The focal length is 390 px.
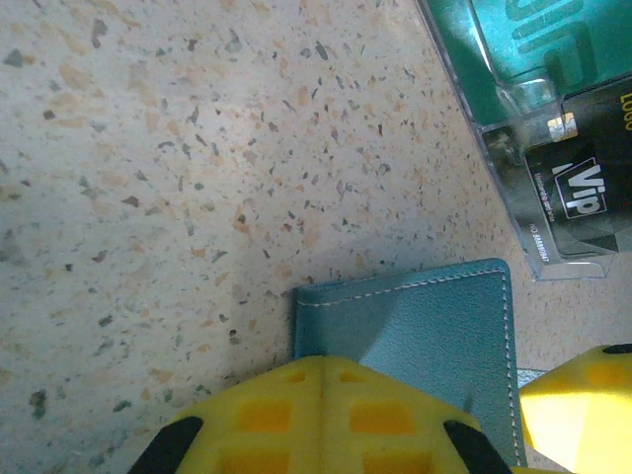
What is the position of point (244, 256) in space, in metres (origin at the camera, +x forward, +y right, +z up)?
(0.085, -0.016, -0.004)

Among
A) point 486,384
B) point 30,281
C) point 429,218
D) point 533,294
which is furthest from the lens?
point 533,294

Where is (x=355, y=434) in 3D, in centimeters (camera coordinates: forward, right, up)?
(6.0, 0.6, -3.1)

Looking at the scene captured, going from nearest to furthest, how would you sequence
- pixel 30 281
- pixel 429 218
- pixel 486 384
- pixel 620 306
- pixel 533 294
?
pixel 30 281, pixel 486 384, pixel 429 218, pixel 533 294, pixel 620 306

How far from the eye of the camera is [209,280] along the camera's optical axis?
3.14 inches

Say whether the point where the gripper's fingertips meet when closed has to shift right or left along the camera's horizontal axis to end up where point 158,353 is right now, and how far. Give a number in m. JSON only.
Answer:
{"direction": "left", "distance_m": 0.031}

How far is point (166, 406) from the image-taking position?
2.90 inches

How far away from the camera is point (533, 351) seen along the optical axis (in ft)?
0.672

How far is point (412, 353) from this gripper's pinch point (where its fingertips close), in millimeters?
26

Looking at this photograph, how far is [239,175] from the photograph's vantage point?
85mm

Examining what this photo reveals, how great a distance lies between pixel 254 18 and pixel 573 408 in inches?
5.41

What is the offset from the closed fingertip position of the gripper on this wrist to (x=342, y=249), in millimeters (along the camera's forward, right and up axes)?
(13, 6, 31)

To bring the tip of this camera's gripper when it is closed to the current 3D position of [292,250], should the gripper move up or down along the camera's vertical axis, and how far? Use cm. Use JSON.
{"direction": "up", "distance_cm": 3.1}

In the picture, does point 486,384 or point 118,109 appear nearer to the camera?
point 118,109

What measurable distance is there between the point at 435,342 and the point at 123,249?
0.081 metres

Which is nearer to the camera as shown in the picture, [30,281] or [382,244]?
[30,281]

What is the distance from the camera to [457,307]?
107mm

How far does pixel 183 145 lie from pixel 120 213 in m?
0.018

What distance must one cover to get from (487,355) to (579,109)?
0.322 feet

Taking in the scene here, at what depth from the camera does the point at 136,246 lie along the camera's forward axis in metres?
0.070

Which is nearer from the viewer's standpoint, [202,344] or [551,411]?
[202,344]

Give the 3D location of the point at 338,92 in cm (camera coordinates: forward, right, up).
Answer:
(10.5, 0.6, 4.0)

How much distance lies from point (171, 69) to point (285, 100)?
1.11 inches

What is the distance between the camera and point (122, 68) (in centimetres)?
6.9

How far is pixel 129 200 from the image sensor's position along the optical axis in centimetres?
6.9

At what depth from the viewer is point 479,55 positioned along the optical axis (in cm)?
13.7

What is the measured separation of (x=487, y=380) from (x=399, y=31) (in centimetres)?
11.3
